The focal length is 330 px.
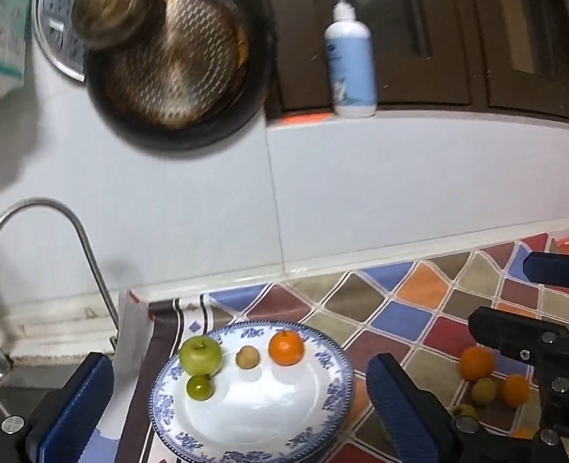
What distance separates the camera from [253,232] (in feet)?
1.47

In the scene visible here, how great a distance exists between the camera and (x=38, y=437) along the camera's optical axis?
0.167 feet

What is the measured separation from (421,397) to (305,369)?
286mm

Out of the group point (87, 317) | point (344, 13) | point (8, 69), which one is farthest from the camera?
point (87, 317)

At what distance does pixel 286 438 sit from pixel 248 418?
48 mm

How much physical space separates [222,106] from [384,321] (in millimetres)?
331

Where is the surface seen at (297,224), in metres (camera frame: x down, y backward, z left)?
(-0.010, -0.451, -0.017)

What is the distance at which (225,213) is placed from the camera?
16.98 inches

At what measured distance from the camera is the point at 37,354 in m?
0.40

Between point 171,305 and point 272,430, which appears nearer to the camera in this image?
point 272,430

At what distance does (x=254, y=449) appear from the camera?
0.818ft

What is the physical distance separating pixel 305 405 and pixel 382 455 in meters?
0.10

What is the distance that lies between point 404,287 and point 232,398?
0.29 metres

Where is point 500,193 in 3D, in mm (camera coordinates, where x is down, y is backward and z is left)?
(-73, -483, -373)

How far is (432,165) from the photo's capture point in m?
0.45

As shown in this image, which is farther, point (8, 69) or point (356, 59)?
point (356, 59)

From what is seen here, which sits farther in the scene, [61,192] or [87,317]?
[87,317]

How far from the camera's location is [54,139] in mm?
353

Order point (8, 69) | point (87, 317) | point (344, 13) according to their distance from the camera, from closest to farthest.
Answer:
1. point (8, 69)
2. point (344, 13)
3. point (87, 317)

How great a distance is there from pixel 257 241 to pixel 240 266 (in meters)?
0.04

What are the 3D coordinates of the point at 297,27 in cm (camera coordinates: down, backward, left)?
(-29.4, -41.7, -2.8)

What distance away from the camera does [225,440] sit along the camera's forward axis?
0.26 metres

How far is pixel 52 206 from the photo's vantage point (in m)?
0.28
